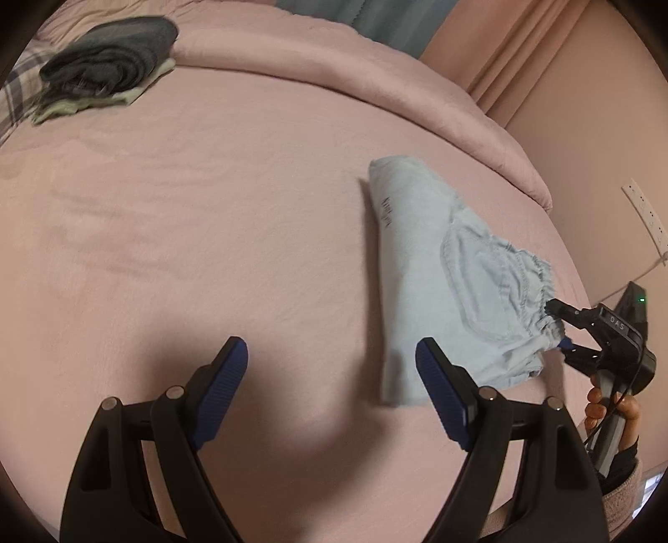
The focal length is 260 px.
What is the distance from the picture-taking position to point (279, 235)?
0.611ft

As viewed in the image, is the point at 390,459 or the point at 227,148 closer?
the point at 390,459

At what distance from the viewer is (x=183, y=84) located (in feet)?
0.885

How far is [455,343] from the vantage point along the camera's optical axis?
16.0 cm

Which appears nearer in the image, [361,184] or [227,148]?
[227,148]

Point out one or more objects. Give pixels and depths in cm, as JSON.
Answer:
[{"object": "pink bed", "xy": [208, 208], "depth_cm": 17.4}, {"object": "folded pale-blue pants", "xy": [434, 267], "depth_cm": 17.5}, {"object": "rolled pink duvet", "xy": [375, 83], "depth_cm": 40.1}]

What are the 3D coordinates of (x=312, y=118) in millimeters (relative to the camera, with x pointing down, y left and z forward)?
(-217, 33, 319)

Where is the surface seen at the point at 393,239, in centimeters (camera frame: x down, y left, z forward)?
(-2.3, -4.2, 18.4)

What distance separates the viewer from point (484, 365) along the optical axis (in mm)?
165

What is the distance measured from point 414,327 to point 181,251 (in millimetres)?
158

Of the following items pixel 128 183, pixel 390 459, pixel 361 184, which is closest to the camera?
pixel 390 459

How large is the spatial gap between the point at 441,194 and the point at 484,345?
0.132 meters

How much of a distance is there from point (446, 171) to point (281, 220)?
0.341 m

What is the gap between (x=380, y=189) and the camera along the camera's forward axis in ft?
0.702

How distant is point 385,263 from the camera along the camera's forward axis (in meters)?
0.181

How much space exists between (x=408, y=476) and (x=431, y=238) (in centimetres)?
17.2

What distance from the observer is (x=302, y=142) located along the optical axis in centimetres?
27.2

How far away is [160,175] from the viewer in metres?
0.171
